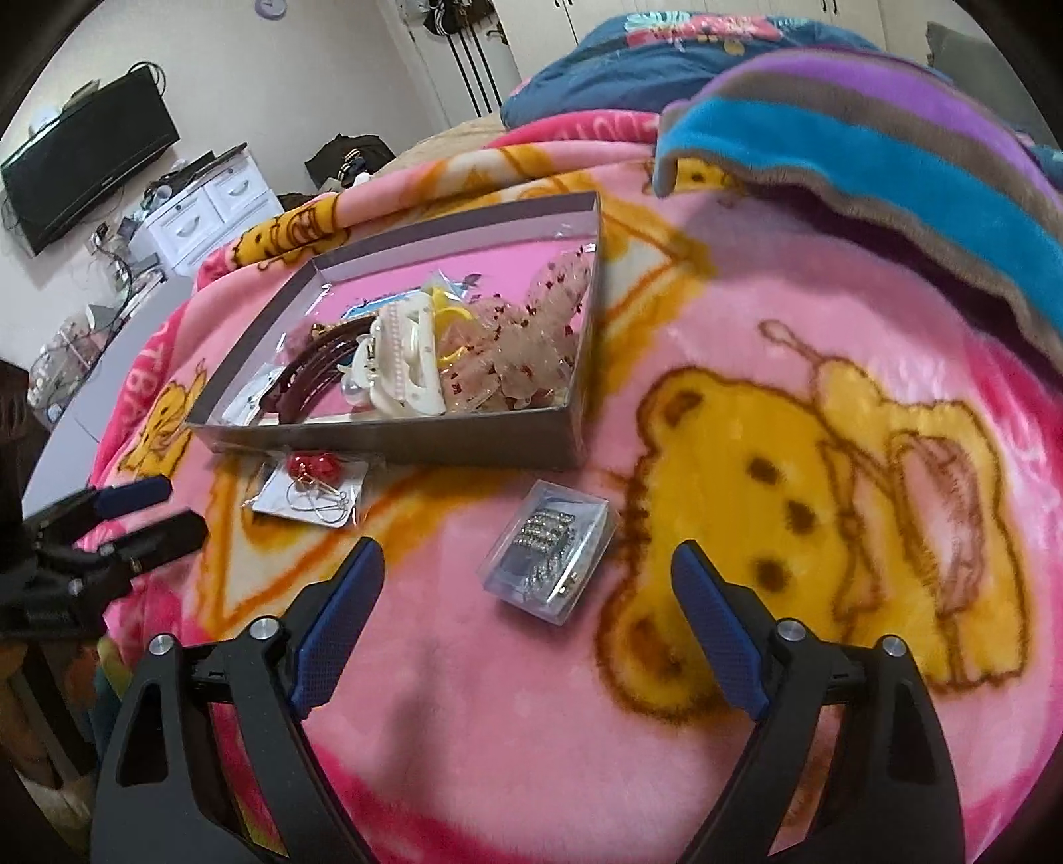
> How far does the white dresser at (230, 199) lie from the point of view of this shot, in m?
1.023
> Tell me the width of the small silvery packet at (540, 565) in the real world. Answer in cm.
3.3
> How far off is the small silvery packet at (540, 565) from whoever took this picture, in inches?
5.0
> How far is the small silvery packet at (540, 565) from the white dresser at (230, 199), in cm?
171.3
